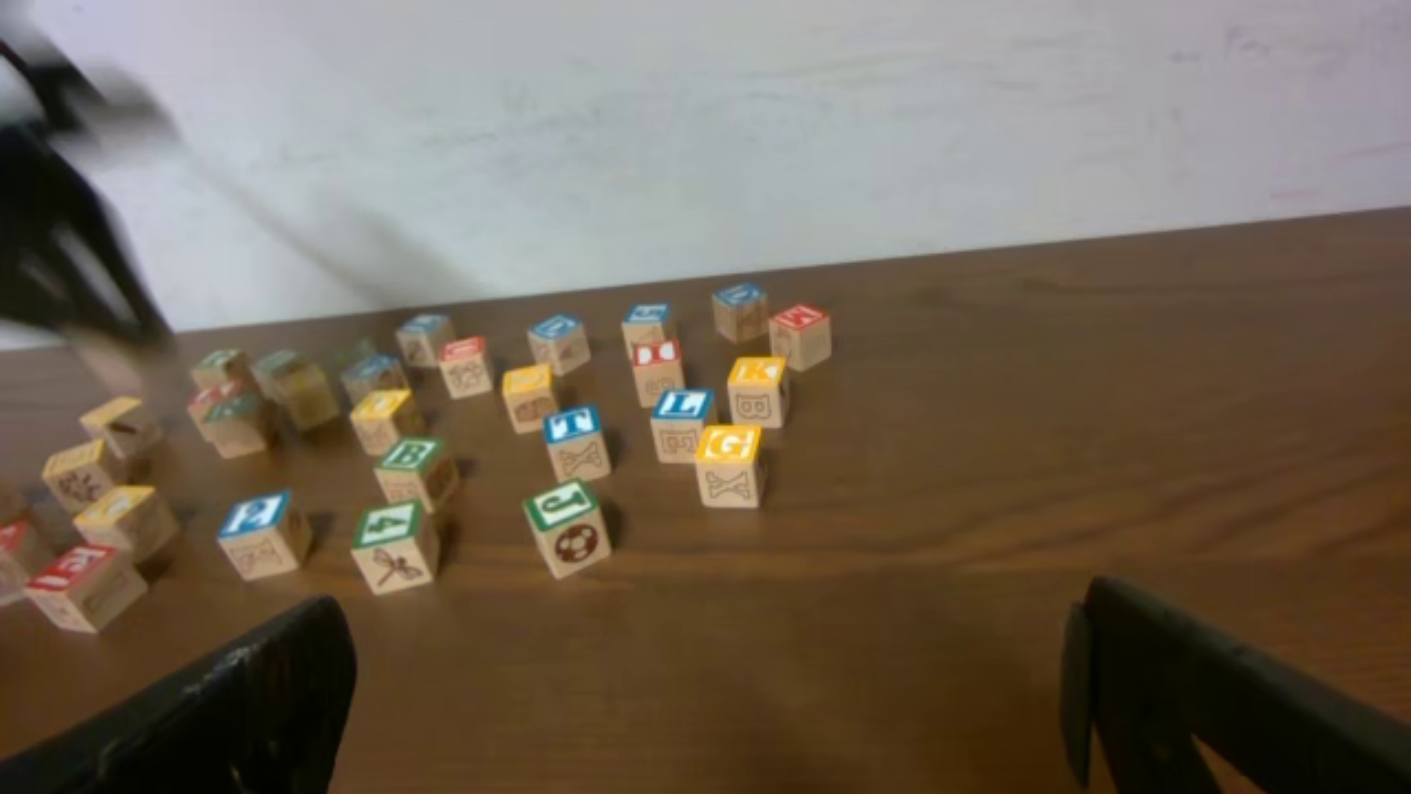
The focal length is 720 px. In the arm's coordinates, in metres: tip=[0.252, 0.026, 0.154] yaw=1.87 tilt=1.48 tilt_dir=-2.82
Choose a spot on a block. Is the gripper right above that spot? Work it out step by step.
Block: at (565, 514)
Spot straight below the gripper: below the picture
Error right in the picture ≈ -0.083 m
Error up in the picture ≈ 0.192 m
Picture right, in the arm's axes = (cos(yaw), sin(yaw)) = (cos(1.87), sin(1.87)) = (-0.295, 0.956)
Picture up, in the arm's axes = (-sin(yaw), cos(yaw)) = (-0.956, -0.295)
Move = error right × picture right + error up × picture up = -0.083 × (-0.295, 0.956) + 0.192 × (-0.956, -0.295) = (-0.159, -0.136) m
Goal = tip + move = (0.252, 0.026) + (-0.159, -0.136) = (0.093, -0.110) m
Length of the move = √((-0.159)² + (-0.136)²) = 0.209 m
Lined up (within 0.02 m)? 0.209 ≥ 0.02, so no
